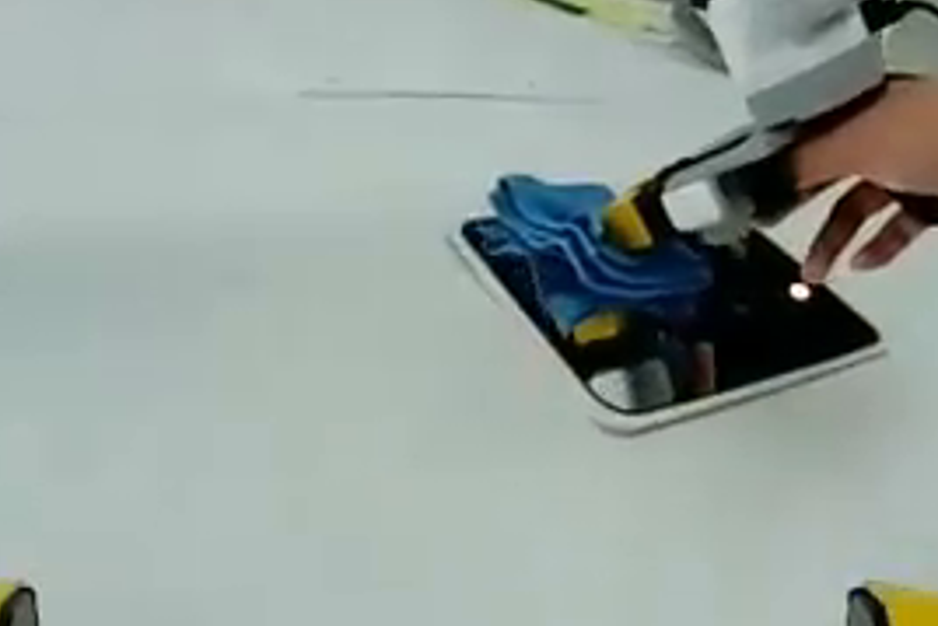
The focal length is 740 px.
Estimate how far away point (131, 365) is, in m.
0.29
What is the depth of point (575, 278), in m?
0.38
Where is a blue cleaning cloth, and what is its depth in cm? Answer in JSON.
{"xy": [544, 222], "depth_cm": 41.1}
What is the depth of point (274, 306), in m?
0.34
